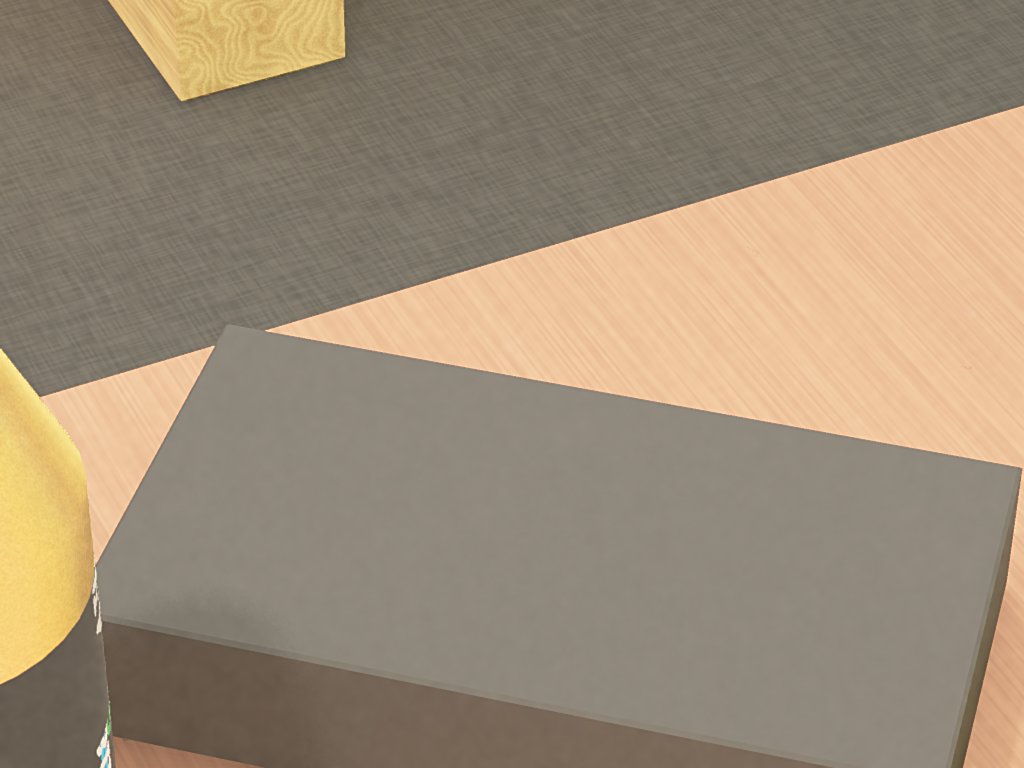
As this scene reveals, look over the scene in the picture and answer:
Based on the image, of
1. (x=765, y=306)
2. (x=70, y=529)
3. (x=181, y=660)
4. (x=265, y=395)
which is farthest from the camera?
(x=765, y=306)

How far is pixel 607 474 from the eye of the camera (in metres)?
0.634

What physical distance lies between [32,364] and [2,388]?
139.3 centimetres

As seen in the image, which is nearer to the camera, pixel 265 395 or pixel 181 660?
pixel 181 660

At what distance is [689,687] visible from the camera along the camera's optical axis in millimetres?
591

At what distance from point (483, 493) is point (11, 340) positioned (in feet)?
4.204

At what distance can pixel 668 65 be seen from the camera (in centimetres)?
209.3

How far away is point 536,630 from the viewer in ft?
1.974

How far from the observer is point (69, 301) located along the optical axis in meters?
1.908

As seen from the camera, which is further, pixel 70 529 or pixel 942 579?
pixel 942 579

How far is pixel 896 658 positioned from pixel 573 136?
1452 mm

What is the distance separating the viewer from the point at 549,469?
0.635 m

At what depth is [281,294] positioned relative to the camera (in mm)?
1914

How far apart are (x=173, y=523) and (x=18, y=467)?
0.139 meters

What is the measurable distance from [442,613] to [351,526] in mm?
29

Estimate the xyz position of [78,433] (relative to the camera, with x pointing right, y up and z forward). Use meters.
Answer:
(-0.089, -0.010, 0.691)

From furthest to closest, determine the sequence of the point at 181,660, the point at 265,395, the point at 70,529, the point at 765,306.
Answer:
the point at 765,306 > the point at 265,395 > the point at 181,660 > the point at 70,529

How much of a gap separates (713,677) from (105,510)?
0.474ft

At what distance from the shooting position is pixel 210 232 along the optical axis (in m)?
1.958

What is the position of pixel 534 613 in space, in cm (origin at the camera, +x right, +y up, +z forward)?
(0.4, -4.1, 60.5)

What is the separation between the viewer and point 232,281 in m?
1.923

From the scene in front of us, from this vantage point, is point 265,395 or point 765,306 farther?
point 765,306

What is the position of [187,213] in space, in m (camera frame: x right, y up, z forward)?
(-0.191, 0.100, 1.972)
